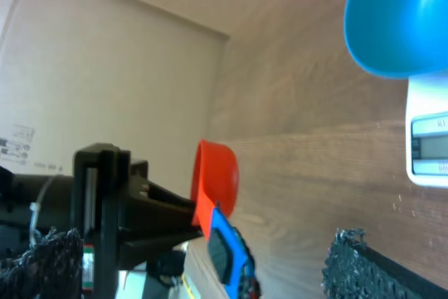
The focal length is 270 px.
how far in front of the tool tip is the scale at (440, 91), along the approach
(1) 87.6 centimetres
(2) 16.7 centimetres
(3) 50.5 centimetres
(4) 29.1 centimetres
=> 2
What's the left-right separation from the fingertips to the scale at (440, 91)?
(1) right 20.7 centimetres
(2) left 20.7 centimetres
=> 1
